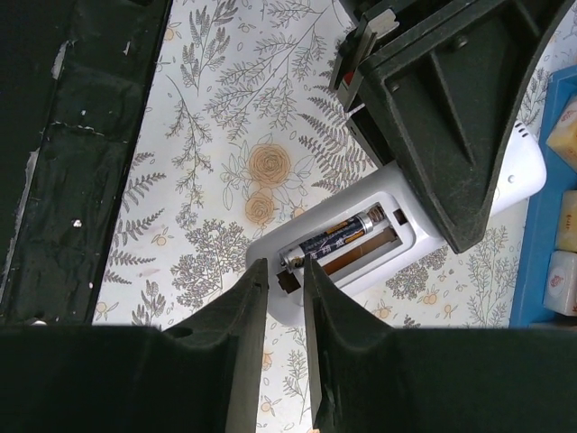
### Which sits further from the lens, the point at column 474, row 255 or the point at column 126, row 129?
point at column 474, row 255

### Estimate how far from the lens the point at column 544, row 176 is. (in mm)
152

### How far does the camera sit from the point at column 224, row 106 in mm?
310

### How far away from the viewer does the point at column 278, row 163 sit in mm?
327

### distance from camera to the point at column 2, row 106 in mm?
266

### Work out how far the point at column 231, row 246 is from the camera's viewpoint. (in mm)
320

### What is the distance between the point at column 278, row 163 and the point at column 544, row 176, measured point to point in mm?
215

